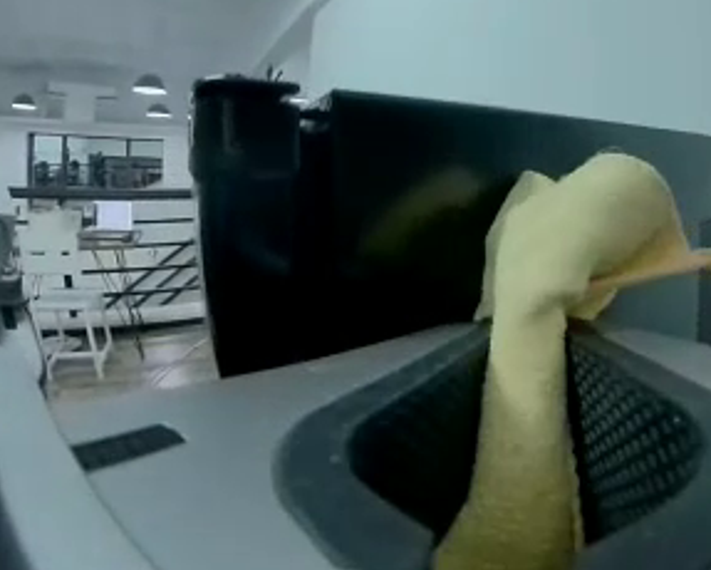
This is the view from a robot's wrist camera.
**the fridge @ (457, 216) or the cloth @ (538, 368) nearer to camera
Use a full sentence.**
In the depth comparison of the fridge @ (457, 216) and the cloth @ (538, 368), the closer one is the cloth.

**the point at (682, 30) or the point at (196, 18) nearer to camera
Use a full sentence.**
In the depth comparison of the point at (682, 30) and the point at (196, 18), the closer one is the point at (682, 30).

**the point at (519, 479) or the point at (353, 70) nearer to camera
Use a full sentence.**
In the depth comparison of the point at (519, 479) and the point at (353, 70), the closer one is the point at (519, 479).

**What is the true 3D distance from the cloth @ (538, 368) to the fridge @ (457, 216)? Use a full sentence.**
The 3D distance between the cloth @ (538, 368) and the fridge @ (457, 216) comes to 53 mm.

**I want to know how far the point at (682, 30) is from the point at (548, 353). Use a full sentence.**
The direct distance between the point at (682, 30) and the point at (548, 353) works out to 646 mm.

